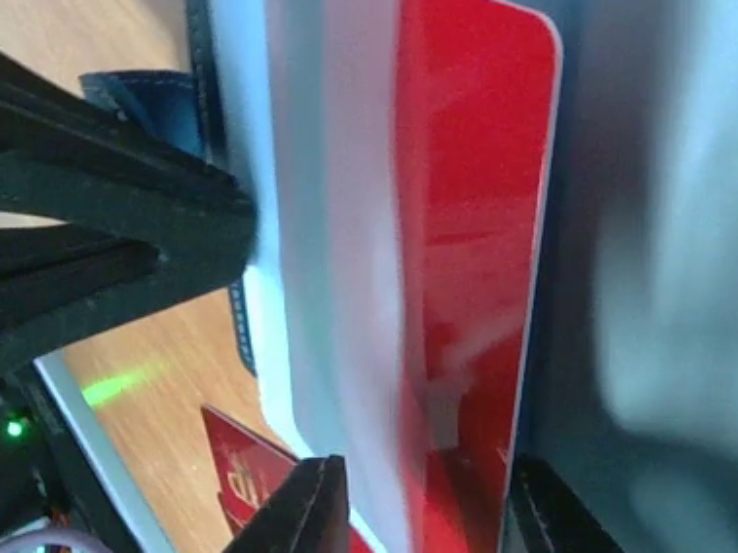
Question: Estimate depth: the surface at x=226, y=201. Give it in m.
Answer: roughly 0.121 m

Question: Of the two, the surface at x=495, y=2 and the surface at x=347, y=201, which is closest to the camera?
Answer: the surface at x=495, y=2

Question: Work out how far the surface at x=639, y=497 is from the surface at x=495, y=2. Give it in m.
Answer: roughly 0.056 m

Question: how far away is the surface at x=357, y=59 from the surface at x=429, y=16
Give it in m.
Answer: roughly 0.014 m

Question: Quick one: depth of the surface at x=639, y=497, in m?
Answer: roughly 0.085 m

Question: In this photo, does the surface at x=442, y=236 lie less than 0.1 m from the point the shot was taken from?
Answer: yes

